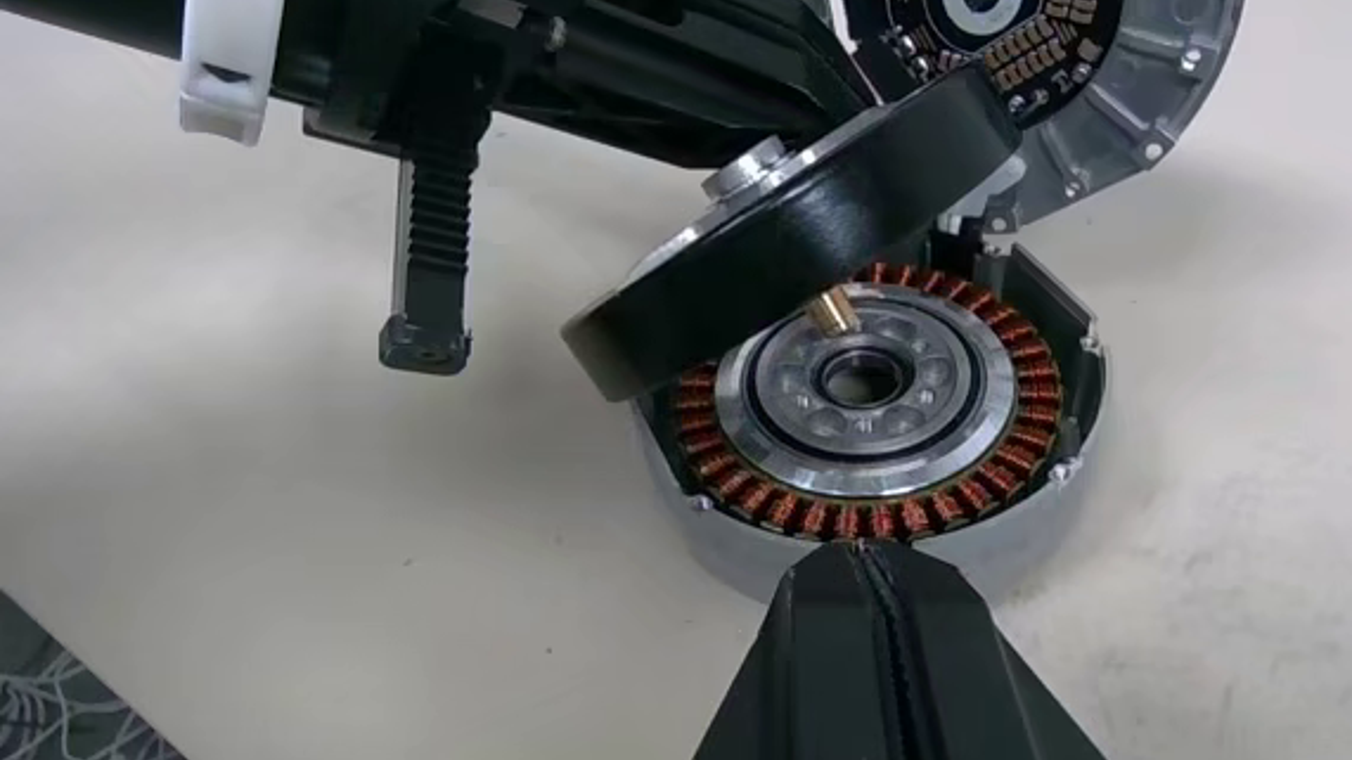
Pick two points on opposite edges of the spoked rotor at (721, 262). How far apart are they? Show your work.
Real span ≈ 7.8 cm
Opposite edges: (574, 352), (995, 97)
Span in the image = √((995 − 574)² + (352 − 97)²) = 492 px
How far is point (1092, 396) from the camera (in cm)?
18.0
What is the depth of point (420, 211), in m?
0.145
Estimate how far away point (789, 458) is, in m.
0.181
